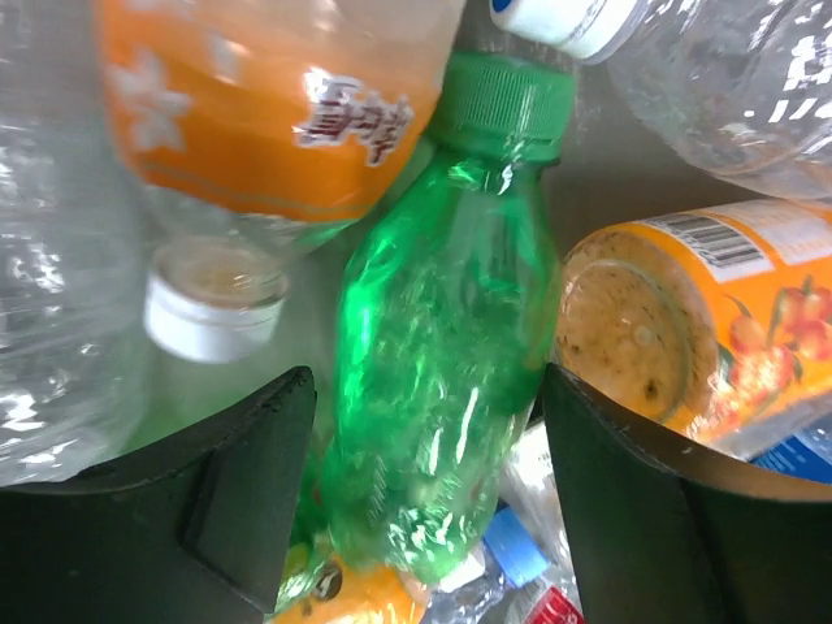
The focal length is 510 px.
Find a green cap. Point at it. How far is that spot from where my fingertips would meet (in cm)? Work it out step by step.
Where the fingertips would meet: at (425, 378), depth: about 14.9 cm
Green cap: at (505, 107), depth: about 10.2 cm
Ahead = object depth - fingertip depth = 10.2 - 14.9 = -4.7 cm
Right of the fingertips: about 1.6 cm
Down from the fingertips: about -6.1 cm
Straight-line distance = sqrt(ahead^2 + right^2 + down^2) = sqrt((-4.7)^2 + 1.6^2 + (-6.1)^2) = 7.9 cm
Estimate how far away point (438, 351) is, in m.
0.120
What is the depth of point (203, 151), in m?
0.078
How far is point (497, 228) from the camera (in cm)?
11.4
